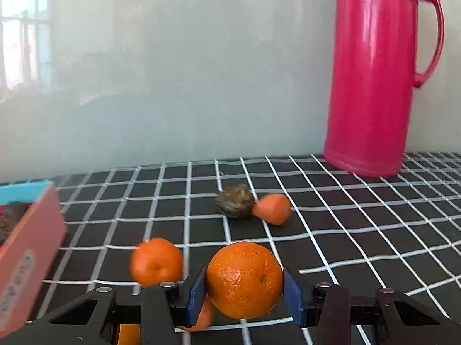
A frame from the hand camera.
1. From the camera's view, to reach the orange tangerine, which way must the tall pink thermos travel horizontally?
left
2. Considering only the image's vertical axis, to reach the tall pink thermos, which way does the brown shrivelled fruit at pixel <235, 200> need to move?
up
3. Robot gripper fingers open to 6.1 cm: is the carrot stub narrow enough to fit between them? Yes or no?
yes
